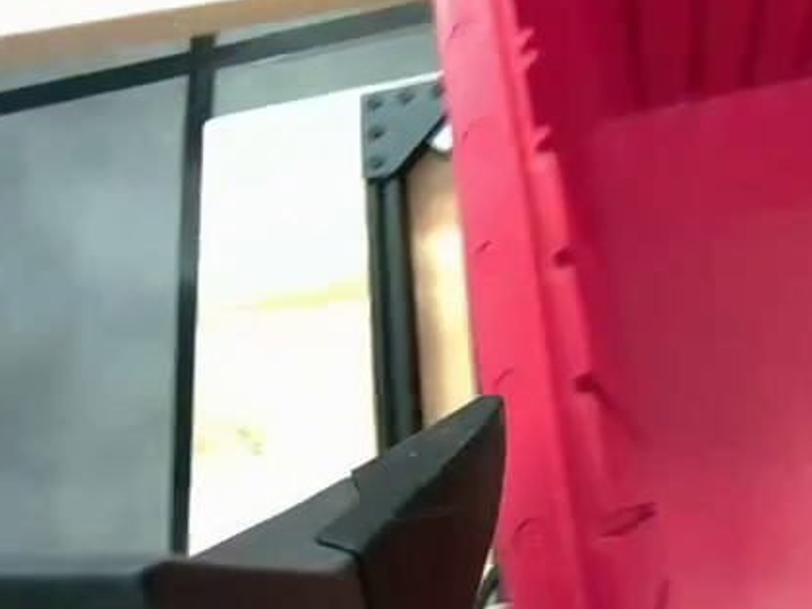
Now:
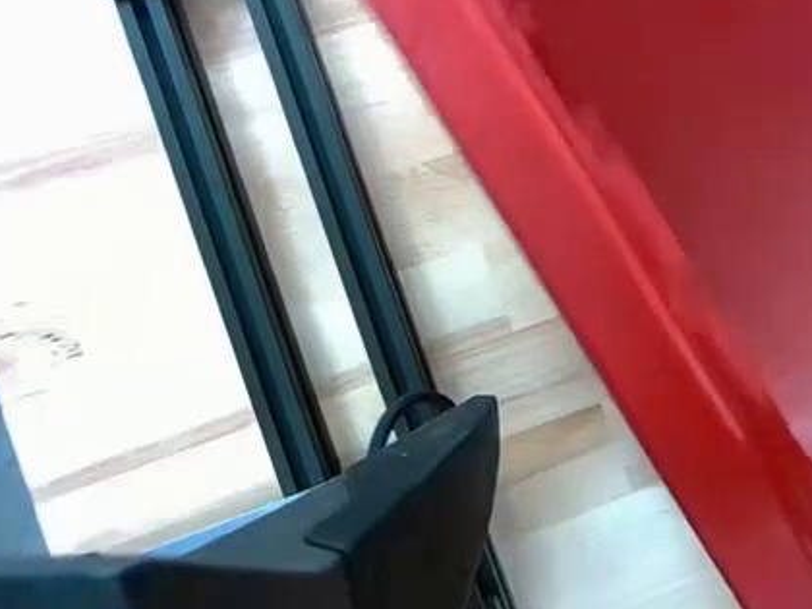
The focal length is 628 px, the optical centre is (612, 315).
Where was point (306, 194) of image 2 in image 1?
[466, 349]
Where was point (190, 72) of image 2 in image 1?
[402, 243]
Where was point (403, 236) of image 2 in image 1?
hidden
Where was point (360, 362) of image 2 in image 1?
hidden
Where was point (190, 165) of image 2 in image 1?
[384, 312]
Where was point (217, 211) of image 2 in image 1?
[395, 353]
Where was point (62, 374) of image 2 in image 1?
[244, 464]
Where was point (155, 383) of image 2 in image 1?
[310, 487]
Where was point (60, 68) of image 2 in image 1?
[313, 227]
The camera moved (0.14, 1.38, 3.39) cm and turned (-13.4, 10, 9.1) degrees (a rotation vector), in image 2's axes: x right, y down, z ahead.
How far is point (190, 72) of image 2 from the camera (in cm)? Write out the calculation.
In image 1: (402, 243)
Lens distortion: small
Without the rotation = (402, 243) rotated by (13.4, -10, -9.1) degrees = (233, 124)
Shift in y = 124 - 72 = 52 px
Pixels from centre = 124 - 315 = -191 px
Depth = (focal length × move down - pixels from centre × move ahead) / shift = (628 × 1.38 - (-191) × 3.39) / 52 = (866.64 - (-647.49)) / 52 = 1514.13 / 52 = 29.1 cm
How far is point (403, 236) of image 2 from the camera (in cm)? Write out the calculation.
In image 1: hidden, so can't triangulate
Estimated depth ≈ 29.9 cm
